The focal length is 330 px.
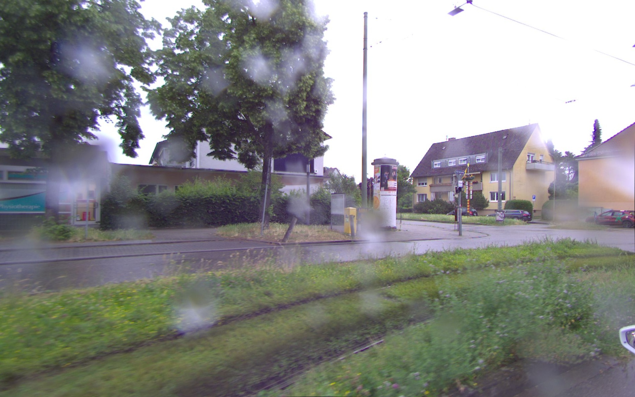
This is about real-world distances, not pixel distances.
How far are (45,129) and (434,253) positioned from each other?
39.9 ft

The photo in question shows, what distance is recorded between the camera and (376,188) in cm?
1913

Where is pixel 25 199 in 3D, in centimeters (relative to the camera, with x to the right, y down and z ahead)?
(-1390, -8, 1535)

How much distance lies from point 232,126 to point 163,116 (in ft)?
20.3

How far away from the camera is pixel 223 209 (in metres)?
18.8

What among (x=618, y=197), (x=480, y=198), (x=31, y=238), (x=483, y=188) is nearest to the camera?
(x=31, y=238)

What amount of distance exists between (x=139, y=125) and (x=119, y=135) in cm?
91

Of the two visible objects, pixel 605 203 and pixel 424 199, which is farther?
pixel 424 199

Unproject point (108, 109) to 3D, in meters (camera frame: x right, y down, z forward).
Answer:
(-9.04, -3.79, 13.96)

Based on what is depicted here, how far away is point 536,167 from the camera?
48397 millimetres

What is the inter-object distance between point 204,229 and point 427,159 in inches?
2055

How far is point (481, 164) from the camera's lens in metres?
48.8

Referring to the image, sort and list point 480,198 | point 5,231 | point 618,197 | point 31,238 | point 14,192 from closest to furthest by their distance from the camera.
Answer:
point 31,238
point 5,231
point 14,192
point 618,197
point 480,198

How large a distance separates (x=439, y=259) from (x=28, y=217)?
18.3 m

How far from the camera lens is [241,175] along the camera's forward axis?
70.2 feet

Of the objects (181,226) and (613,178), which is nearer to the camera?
(181,226)

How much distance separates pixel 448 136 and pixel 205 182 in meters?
51.4

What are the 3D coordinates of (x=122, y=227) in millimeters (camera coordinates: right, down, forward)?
(-8614, 1094, 14210)

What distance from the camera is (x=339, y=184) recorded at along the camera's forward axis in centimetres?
2390

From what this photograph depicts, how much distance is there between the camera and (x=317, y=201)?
21.8 metres

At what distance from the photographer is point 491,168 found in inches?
1889

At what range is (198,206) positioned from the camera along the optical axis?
18116 millimetres

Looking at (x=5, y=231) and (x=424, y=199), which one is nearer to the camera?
(x=5, y=231)
